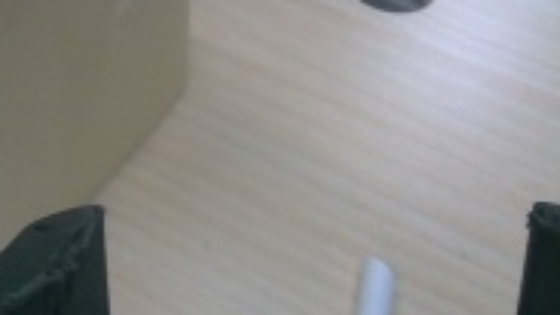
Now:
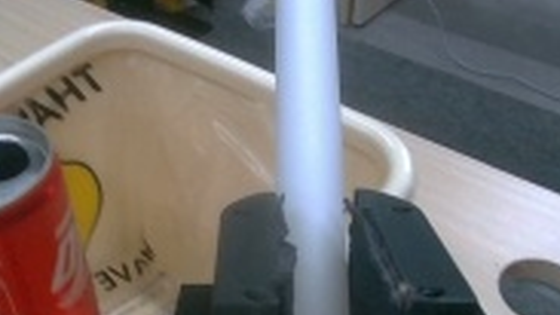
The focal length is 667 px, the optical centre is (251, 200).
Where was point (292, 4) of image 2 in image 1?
out of view
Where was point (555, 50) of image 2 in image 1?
out of view
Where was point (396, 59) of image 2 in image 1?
out of view
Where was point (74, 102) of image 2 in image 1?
out of view
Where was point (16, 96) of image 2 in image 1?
out of view
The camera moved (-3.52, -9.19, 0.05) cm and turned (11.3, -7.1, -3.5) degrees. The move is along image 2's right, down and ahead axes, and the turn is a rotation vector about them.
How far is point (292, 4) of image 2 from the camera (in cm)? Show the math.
Match in image 1: out of view, so can't triangulate
Estimated depth ≈ 13.0 cm
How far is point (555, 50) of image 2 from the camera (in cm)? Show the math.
Match in image 1: out of view, so can't triangulate
Estimated depth ≈ 177.3 cm
